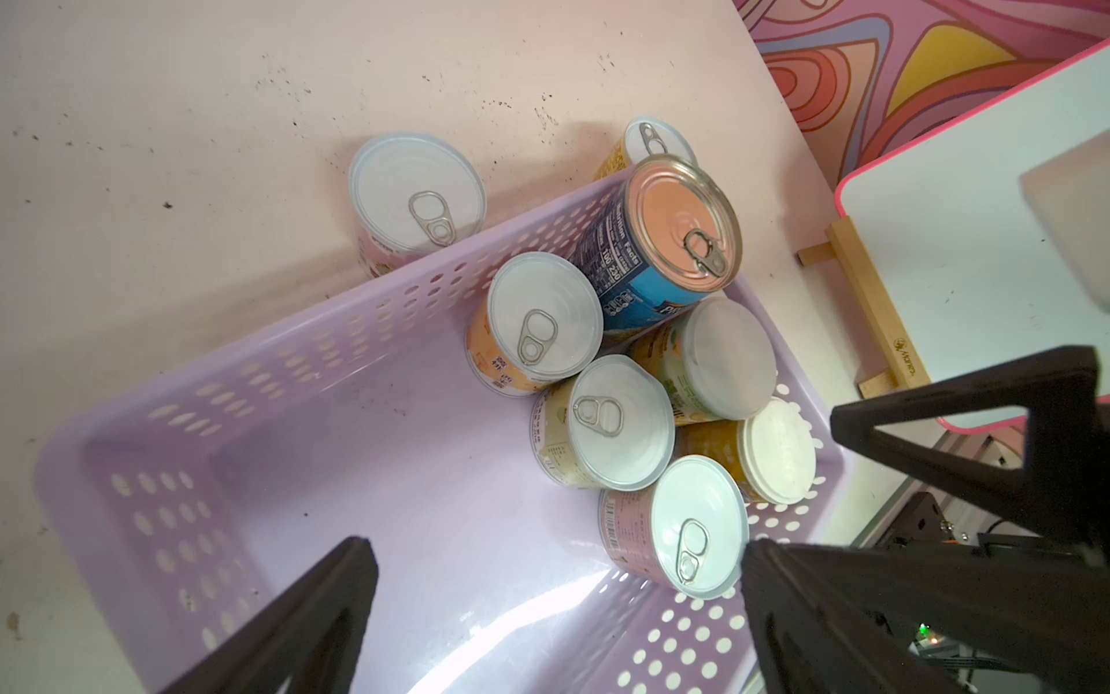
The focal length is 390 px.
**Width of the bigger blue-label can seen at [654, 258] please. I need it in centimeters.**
Around 10.2 centimeters.

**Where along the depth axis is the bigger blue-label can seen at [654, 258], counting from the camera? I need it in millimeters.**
Around 213 millimeters.

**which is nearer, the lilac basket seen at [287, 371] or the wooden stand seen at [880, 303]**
The lilac basket.

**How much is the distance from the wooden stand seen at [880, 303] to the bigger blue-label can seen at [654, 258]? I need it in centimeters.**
Around 34.0 centimeters.

